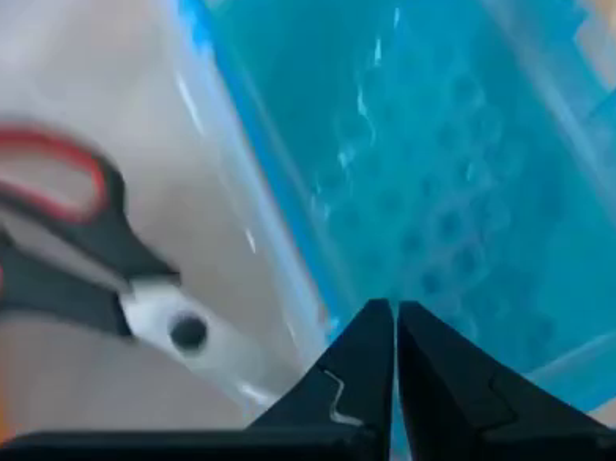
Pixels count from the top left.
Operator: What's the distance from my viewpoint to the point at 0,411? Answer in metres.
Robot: 0.213
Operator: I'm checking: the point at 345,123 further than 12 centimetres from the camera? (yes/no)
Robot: Yes.
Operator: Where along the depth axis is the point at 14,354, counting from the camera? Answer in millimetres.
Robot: 222
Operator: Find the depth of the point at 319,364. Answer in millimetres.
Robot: 76
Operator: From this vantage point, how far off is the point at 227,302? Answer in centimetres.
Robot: 23.1
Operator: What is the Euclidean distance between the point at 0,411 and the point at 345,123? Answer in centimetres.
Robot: 19.5
